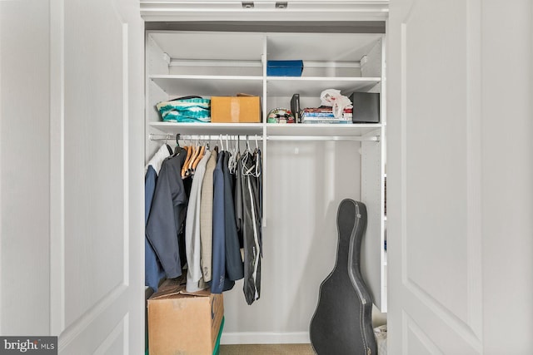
Q1. What's nearer the camera in this picture, pixel (495, 295) or the clothes hanger near (186, 160)?
A1. pixel (495, 295)

Q2. Could you tell me how far apart the cardboard box near (236, 109) and pixel (351, 101) really are, in feet? Digits only.
A2. 2.4

Q3. What distance separates the cardboard box near (236, 109) from the camera, in feet? Digits only.
A3. 6.8

Q4. how far away is the blue storage box near (284, 68) from the camera in this shot
Give it in feet. Digits only.
A4. 7.0

Q5. Not the pixel distance, the real one: how far is the blue storage box near (284, 68) from the clothes hanger near (186, 160), in feet? Digits only.
A5. 2.8

Q6. distance camera pixel (349, 245)
Give it in feet. Digits only.
A6. 7.4

Q7. Please compute the straight-line distance between pixel (349, 245) and pixel (351, 264). Give it in feet. Digits only.
A7. 0.4

